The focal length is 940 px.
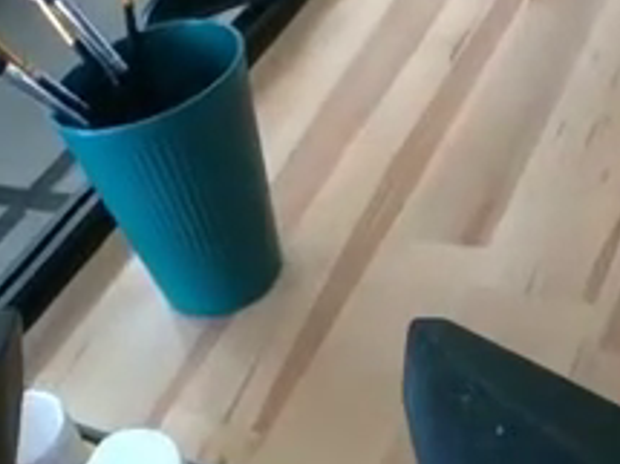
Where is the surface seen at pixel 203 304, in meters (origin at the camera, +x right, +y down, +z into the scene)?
(-0.046, 0.031, 0.396)

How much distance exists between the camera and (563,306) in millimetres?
362

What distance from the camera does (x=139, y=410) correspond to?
36.8 centimetres

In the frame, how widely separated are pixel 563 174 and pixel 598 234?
4.2 cm

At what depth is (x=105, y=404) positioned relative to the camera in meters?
0.375

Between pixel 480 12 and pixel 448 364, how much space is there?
1.581 ft

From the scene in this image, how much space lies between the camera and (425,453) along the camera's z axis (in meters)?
0.104

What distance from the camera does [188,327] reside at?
1.314ft

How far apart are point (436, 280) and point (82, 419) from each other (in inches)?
6.02

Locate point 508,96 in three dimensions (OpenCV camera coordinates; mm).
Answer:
(93, -66, 478)

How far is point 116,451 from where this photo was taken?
214mm

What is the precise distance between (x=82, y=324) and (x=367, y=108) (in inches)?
7.45

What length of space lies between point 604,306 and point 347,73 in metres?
0.229

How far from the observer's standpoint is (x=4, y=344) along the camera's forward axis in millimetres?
92

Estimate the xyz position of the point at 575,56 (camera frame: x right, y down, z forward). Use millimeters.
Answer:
(127, -87, 491)

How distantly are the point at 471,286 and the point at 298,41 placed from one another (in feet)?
0.836

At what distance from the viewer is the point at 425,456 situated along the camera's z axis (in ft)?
0.341

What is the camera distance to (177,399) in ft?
1.211
